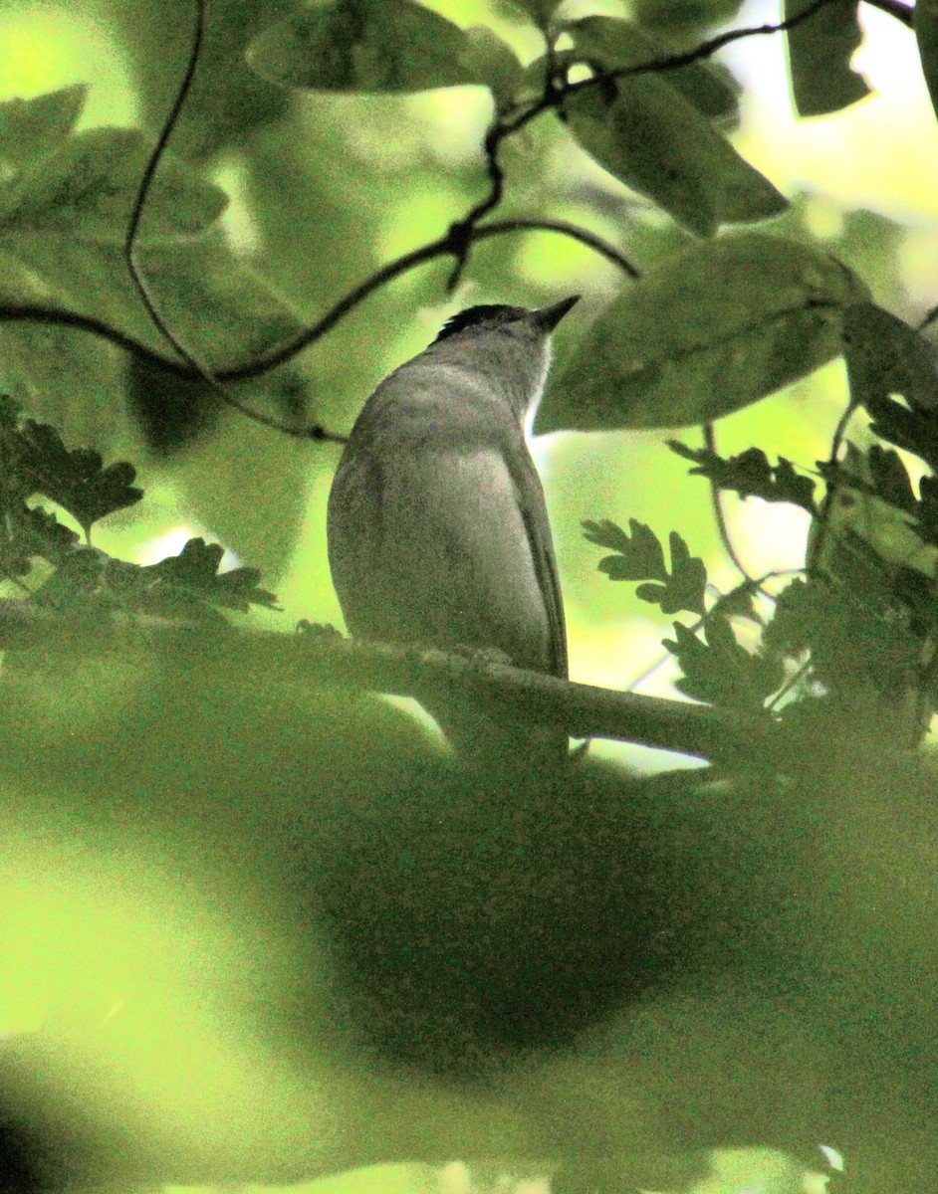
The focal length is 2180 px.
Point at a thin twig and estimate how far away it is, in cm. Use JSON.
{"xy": [719, 508], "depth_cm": 48.7}
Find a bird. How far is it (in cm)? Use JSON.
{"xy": [455, 517], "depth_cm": 57.1}
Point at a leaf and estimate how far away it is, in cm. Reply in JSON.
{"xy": [705, 336], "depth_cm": 44.4}
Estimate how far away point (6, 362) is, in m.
0.464
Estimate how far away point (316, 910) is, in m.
0.293
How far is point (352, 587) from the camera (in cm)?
56.1
